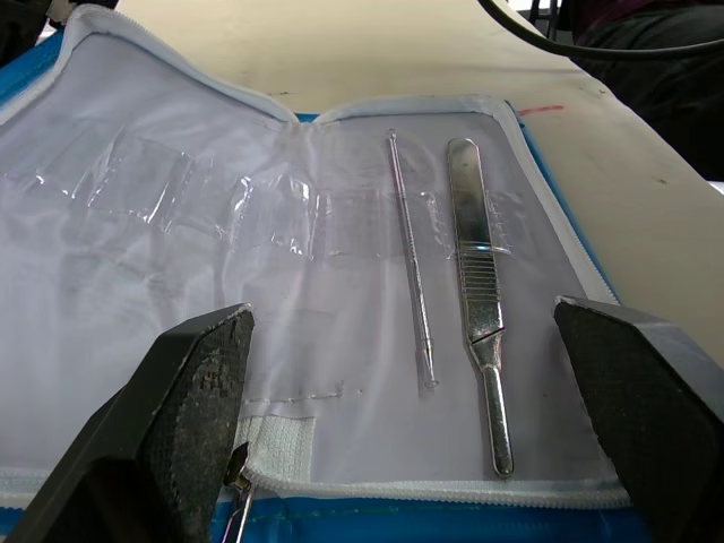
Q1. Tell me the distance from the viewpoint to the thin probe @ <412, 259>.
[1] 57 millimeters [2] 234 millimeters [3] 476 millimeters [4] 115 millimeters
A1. [4] 115 millimeters

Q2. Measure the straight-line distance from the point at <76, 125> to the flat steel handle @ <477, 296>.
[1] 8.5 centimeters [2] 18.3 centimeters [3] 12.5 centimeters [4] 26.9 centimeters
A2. [3] 12.5 centimeters

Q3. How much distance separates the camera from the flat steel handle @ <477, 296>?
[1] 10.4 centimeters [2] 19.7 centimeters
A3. [1] 10.4 centimeters

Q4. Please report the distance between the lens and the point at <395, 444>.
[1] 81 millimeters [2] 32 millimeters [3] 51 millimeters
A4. [1] 81 millimeters

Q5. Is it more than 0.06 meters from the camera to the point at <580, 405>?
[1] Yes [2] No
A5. [1] Yes

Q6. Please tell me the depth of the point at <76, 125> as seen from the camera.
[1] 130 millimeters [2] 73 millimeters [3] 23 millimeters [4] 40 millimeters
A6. [1] 130 millimeters

